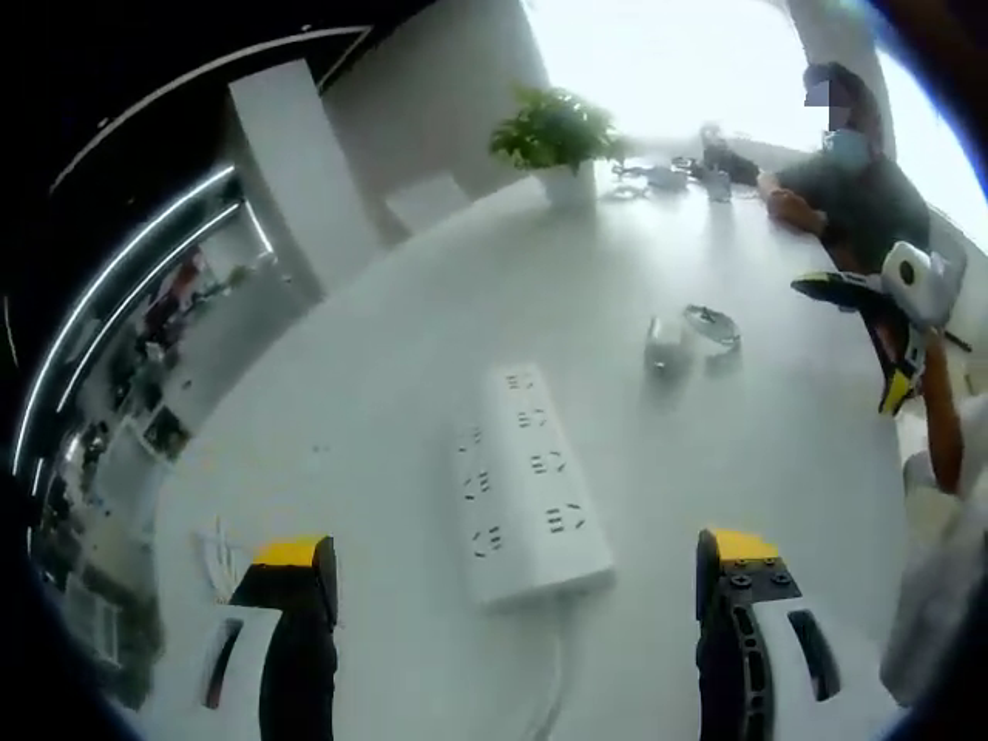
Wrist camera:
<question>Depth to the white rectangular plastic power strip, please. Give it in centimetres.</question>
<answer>approx. 21.6 cm</answer>
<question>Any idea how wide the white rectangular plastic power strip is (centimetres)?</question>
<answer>approx. 9.1 cm</answer>
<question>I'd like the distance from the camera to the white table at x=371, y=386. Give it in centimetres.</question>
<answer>approx. 40.8 cm</answer>
